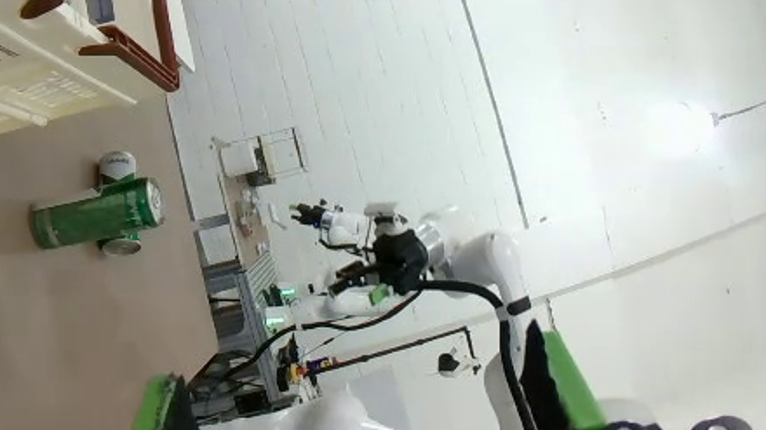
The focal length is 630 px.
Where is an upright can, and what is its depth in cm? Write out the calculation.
Position in the image: (94, 216)
Edges: (90, 195), (103, 239)
Size in the image = √((103 - 90)² + (239 - 195)²) = 46 px
Real size ≈ 4.5 cm
Depth = focal length × real size / size in the image = 630 × 4.5 / 46 = 61.6 cm
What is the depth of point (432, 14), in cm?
427.0
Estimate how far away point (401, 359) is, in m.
3.949
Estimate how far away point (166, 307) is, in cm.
95.3
